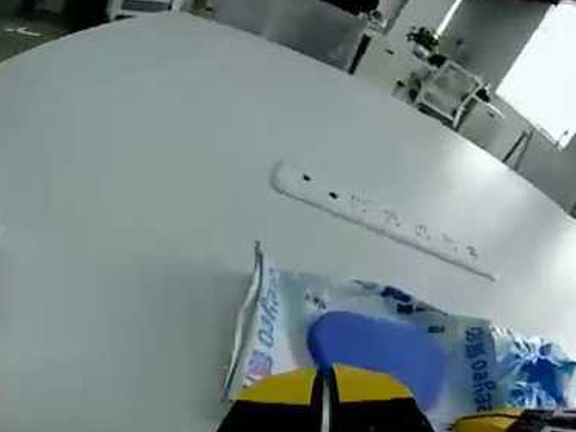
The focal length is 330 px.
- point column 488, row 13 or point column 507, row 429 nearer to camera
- point column 507, row 429
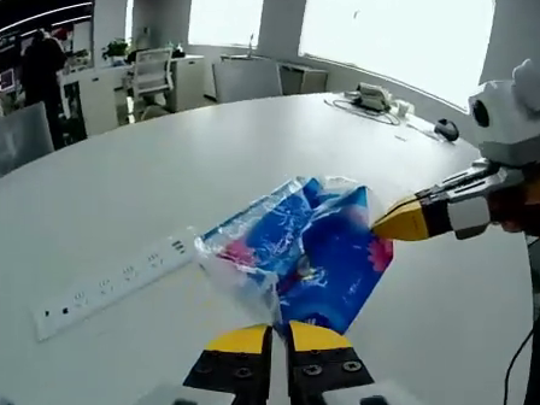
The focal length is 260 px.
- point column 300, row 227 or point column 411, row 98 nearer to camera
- point column 300, row 227
